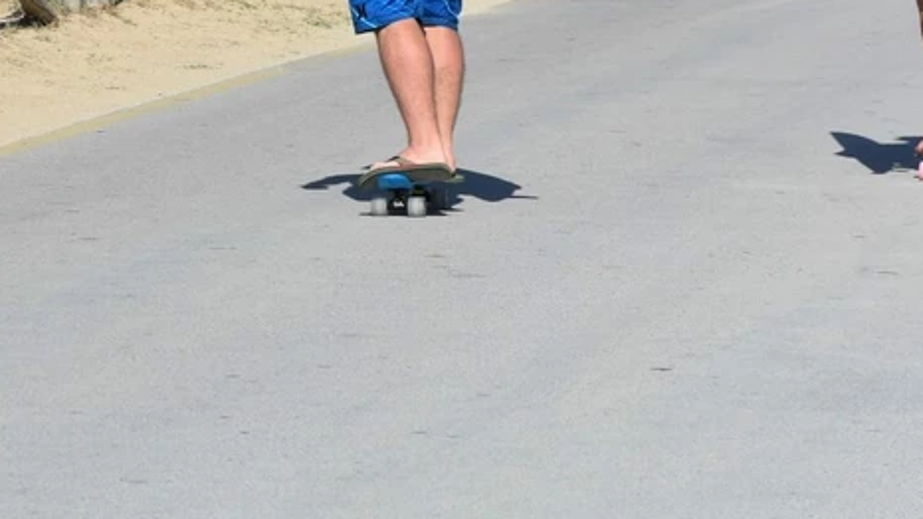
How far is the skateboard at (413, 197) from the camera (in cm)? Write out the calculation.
Edge pixels: (371, 194), (453, 196)
Actual size ≈ 24.8 cm
Size in the image = sqrt((453 - 371)^2 + (196 - 194)^2) = 82 px
Focal length ≈ 5030 px
Depth = focal length * actual size / size in the image = 5030 * 24.8 / 82 = 1521.3 cm
